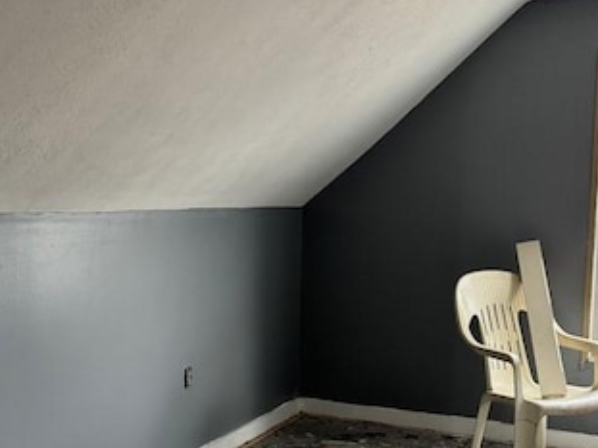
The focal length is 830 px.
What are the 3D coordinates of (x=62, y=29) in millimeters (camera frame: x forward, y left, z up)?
(2086, 582, 474)

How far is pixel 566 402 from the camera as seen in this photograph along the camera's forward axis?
3.56 metres

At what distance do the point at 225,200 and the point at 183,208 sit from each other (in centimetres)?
31

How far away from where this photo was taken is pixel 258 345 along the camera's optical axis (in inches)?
173

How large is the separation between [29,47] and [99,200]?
41.8 inches

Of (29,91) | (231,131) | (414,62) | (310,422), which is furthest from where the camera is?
(310,422)

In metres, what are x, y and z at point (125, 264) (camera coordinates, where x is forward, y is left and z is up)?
(3.30, 0.69, -0.16)

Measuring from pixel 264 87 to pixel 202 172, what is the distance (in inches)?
19.8

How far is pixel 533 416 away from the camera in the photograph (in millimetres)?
3486

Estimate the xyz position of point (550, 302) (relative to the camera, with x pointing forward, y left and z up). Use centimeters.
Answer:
(416, -125, -40)

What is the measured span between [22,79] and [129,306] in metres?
1.38

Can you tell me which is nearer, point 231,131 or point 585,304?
point 231,131

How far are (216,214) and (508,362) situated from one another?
150cm

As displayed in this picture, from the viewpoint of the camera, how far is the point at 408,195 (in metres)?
4.58

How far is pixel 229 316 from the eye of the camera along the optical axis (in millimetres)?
4098

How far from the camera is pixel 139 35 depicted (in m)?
2.31

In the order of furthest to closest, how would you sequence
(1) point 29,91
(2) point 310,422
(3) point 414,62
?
1. (2) point 310,422
2. (3) point 414,62
3. (1) point 29,91

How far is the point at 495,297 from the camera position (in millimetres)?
4159

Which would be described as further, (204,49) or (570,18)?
(570,18)

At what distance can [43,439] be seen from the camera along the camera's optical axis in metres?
2.86

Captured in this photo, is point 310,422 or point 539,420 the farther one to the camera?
point 310,422

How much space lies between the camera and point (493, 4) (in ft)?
13.2

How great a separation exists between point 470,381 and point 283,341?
1.05m
